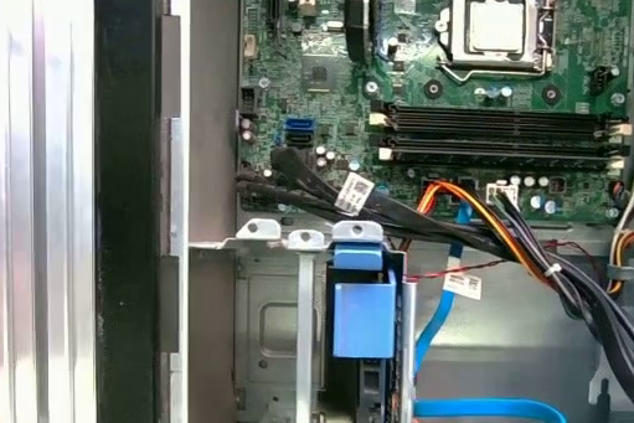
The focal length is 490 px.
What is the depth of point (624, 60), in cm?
30.9
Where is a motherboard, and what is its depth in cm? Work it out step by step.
Position in the image: (484, 82)
Endpoints: (240, 93), (627, 99)
Size in the image = √((627 − 240)² + (99 − 93)²) = 387 px
Physical size ≈ 24.0 cm
Depth = focal length × physical size ÷ size in the image = 490 × 24.0 ÷ 387 = 30.4 cm
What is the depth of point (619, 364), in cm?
22.1
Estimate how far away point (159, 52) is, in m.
0.151
